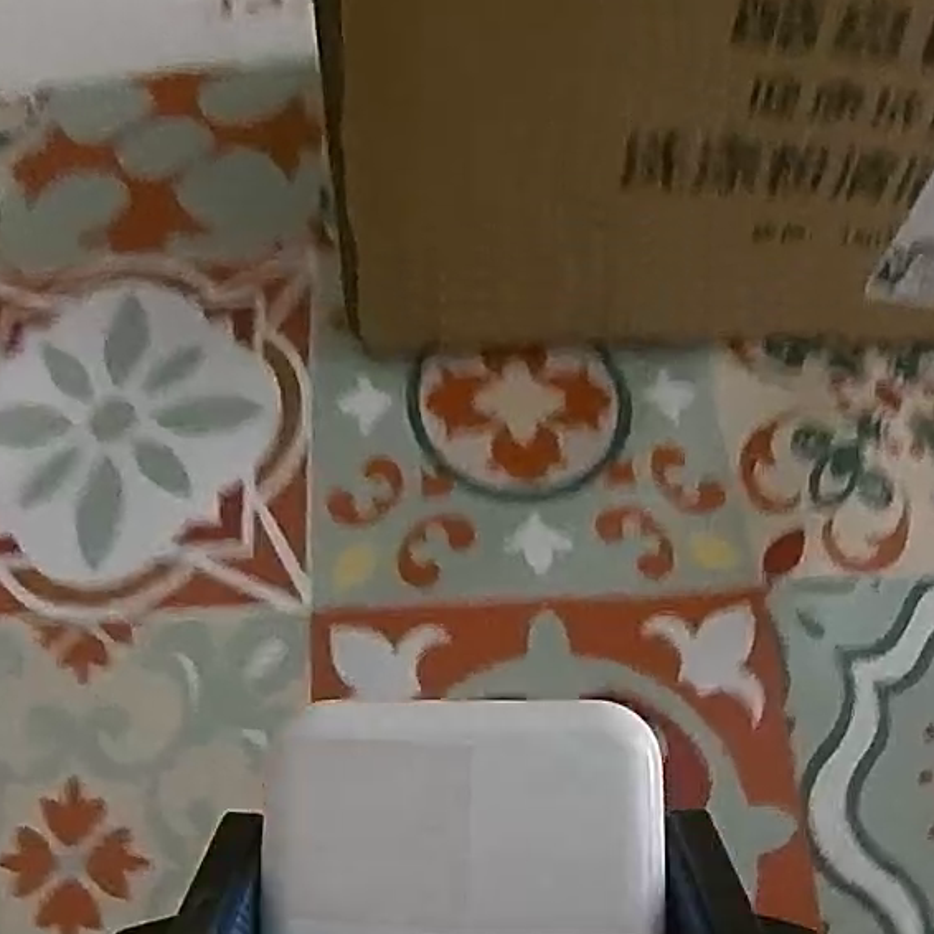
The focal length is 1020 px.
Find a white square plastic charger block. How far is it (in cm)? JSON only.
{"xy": [459, 858], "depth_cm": 10.4}
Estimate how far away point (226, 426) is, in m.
0.22
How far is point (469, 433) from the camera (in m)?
0.22
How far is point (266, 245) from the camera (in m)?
0.25
